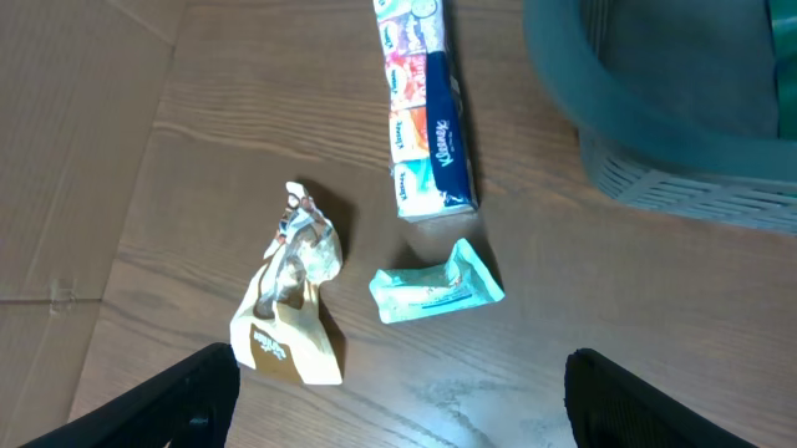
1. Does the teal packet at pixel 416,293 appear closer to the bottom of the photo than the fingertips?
No.
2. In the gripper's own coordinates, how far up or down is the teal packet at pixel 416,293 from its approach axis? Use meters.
Down 0.153 meters.
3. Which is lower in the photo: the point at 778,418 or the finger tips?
The point at 778,418.
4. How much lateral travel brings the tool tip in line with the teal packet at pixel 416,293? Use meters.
Right 0.014 meters.
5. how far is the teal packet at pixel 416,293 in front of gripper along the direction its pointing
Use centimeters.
About 24.3 centimeters.
